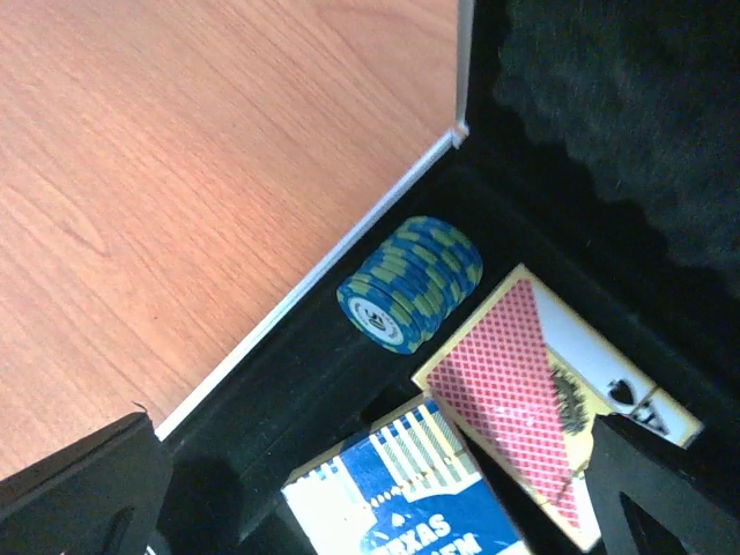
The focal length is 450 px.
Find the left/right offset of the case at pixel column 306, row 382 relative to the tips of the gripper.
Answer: Left: 3.0 cm
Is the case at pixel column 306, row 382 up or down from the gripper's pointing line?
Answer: Down
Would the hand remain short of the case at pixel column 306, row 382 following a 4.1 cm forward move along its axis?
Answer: Yes
